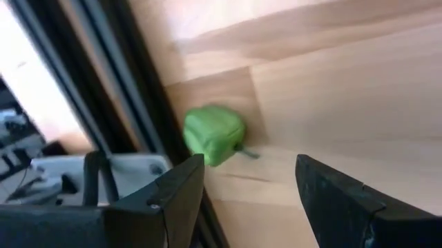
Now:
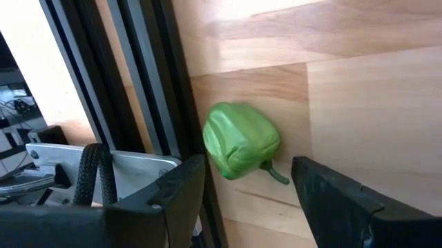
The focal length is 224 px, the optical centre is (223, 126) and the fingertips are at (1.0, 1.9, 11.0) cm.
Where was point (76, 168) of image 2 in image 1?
[79, 175]
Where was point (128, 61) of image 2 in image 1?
[110, 79]
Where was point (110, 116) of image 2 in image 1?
[103, 125]
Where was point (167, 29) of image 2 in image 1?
[138, 50]
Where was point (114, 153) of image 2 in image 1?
[110, 158]
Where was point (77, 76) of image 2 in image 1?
[69, 94]
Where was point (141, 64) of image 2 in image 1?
[121, 80]
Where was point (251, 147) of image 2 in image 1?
[220, 136]
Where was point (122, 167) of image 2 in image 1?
[119, 168]
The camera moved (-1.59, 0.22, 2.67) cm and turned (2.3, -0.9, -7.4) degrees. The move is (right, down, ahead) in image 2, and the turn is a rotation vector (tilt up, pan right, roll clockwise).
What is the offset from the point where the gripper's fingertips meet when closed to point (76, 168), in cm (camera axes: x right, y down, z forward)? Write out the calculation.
In image 1: (79, 175)
Lens distortion: small
Without the rotation = (79, 175) rotated by (-2.3, 0.9, 7.4) degrees = (77, 165)
Parallax in y = 165 − 168 = -3 px, too small to triangulate
Depth by eye ≈ 18.0 cm
Right of the camera = (x − centre x) × depth / focal length = (76 − 223) × 18.0 / 224 = -11.8 cm
Down from the camera = (y − centre y) × depth / focal length = (168 − 126) × 18.0 / 224 = 3.4 cm
Offset = (right, down, depth) − fingertips = (-11.8, 3.4, 18.0) − (1.0, 1.9, 11.0) = (-12.8, 1.5, 7.0) cm
Between the fingers? no
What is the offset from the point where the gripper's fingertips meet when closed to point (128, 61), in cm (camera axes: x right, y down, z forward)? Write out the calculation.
In image 1: (110, 79)
Lens distortion: small
Without the rotation = (110, 79) rotated by (-2.3, 0.9, 7.4) degrees = (122, 75)
Parallax in y = 75 − 61 = 14 px
Pixels from centre = 75 − 126 = -51 px
Depth = (focal length × move down − pixels from centre × move ahead) / parallax = (224 × 0.22 − (-51) × 2.67) / 14 = (49.28 − (-136.17)) / 14 = 185.45 / 14 = 13.2 cm
Right of the camera = (x − centre x) × depth / focal length = (128 − 223) × 13.2 / 224 = -5.6 cm
Down from the camera = (y − centre y) × depth / focal length = (61 − 126) × 13.2 / 224 = -3.8 cm
Offset = (right, down, depth) − fingertips = (-5.6, -3.8, 13.2) − (1.0, 1.9, 11.0) = (-6.6, -5.7, 2.2) cm
Between the fingers? no
